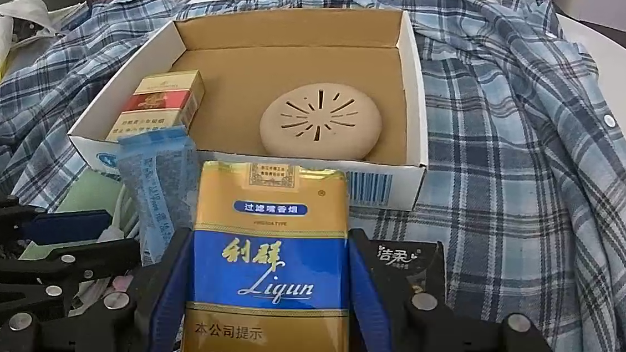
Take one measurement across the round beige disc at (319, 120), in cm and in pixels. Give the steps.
Real size ≈ 8.1 cm
Endpoints: (262, 118), (381, 124)
Size in pixels = √((381 − 262)² + (124 − 118)²) = 119 px
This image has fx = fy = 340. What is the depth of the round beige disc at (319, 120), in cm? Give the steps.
Depth = focal length × real size / size in pixels = 340 × 8.1 / 119 = 23.1 cm
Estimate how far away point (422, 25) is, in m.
0.312
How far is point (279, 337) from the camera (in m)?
0.092
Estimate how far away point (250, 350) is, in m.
0.090
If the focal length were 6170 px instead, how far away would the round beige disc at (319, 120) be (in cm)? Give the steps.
Depth = focal length × real size / size in pixels = 6170 × 8.1 / 119 = 420.0 cm
